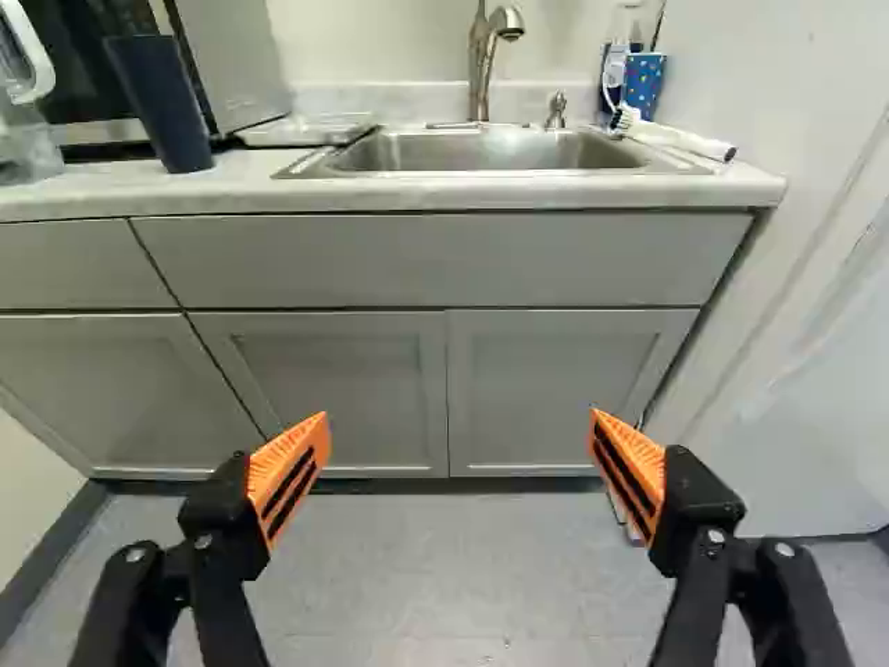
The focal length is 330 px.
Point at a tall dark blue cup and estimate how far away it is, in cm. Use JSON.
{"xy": [146, 61], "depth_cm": 38.3}
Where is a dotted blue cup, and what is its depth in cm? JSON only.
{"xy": [643, 82], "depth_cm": 66.1}
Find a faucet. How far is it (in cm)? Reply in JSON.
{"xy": [504, 24], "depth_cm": 52.9}
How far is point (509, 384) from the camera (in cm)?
60.8
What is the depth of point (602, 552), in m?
0.754
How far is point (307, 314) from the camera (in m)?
0.522
